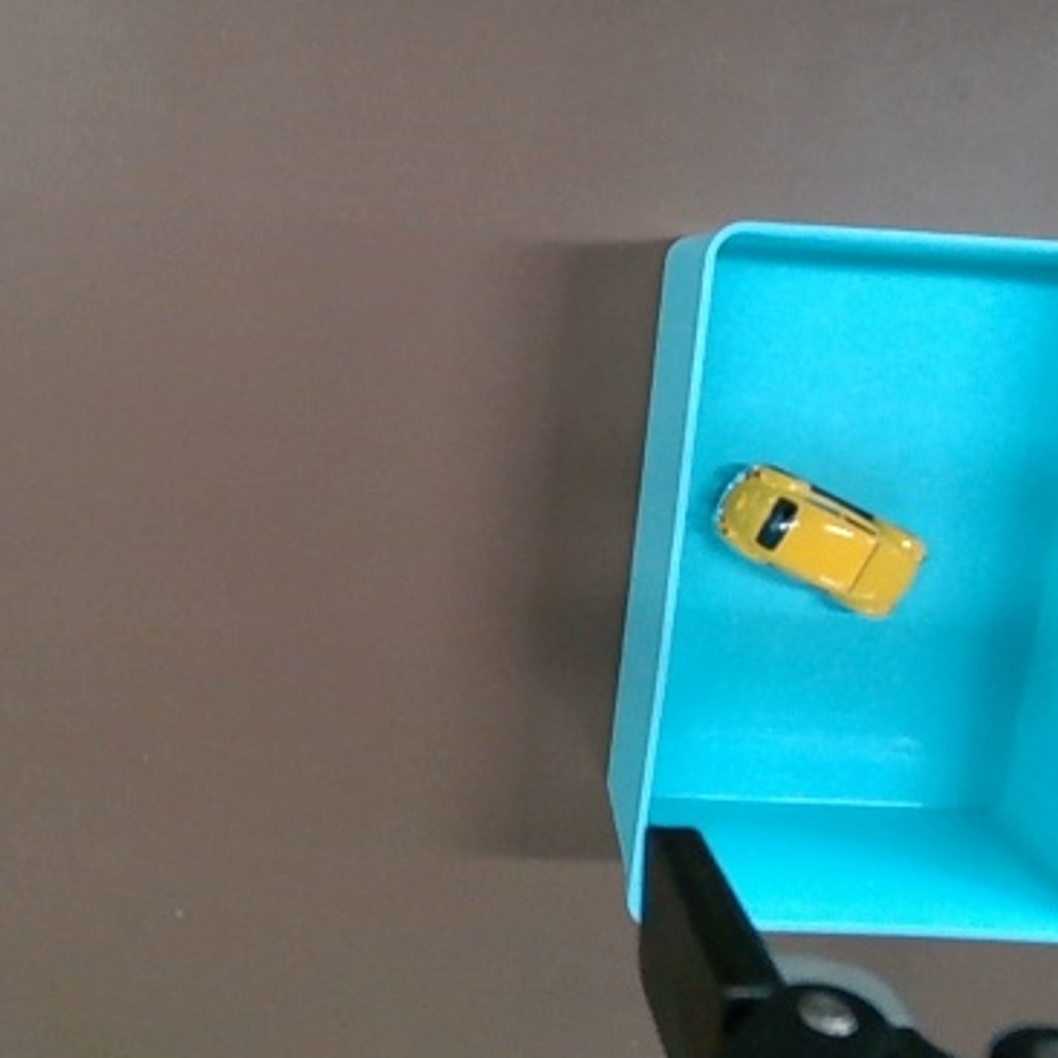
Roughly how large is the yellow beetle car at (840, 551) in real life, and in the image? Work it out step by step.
Actual size ≈ 10.2 cm
Edges: (723, 493), (909, 586)
Apparent size = √((909 - 723)² + (586 - 493)²) = 208 px
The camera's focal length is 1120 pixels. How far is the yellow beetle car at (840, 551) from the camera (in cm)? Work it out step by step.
Depth = focal length × actual size / apparent size = 1120 × 10.2 / 208 = 54.9 cm
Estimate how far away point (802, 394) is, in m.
0.561
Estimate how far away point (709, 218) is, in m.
0.541
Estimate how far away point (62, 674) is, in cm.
58.4
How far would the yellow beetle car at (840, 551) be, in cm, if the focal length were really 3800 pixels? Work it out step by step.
Depth = focal length × actual size / apparent size = 3800 × 10.2 / 208 = 186.3 cm
